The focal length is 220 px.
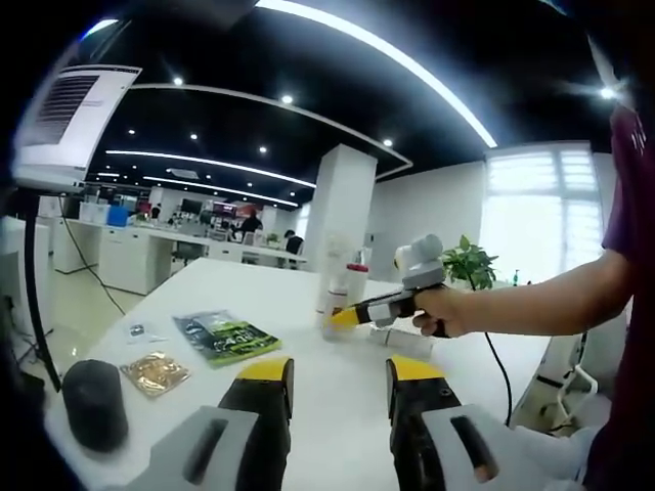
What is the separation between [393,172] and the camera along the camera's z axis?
3.562 metres

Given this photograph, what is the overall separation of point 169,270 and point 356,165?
3.241 m

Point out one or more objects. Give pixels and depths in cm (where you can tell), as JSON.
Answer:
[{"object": "gold sachet", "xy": [156, 371]}, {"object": "green sachet", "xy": [225, 336], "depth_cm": 26.2}, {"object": "pale cylinder", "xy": [404, 342], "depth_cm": 34.2}]

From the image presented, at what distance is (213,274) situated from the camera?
64.1 cm

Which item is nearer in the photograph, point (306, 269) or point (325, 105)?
point (325, 105)

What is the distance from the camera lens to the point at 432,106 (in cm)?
183.9

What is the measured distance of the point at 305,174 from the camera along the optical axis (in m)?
4.601

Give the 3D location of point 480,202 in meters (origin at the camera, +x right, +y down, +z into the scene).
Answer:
(1.851, -0.740, 2.285)

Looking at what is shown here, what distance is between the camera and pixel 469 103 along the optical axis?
147.7 cm

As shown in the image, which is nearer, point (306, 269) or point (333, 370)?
point (333, 370)

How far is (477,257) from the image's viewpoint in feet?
3.346

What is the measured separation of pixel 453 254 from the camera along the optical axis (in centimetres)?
121.9

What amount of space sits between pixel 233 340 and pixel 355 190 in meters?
3.076

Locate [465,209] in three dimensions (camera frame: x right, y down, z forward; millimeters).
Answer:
(1708, -668, 2477)

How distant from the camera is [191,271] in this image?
602 millimetres

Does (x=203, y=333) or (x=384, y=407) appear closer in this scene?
(x=384, y=407)

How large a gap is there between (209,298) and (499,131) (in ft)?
10.049

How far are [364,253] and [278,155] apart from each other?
13.551 feet
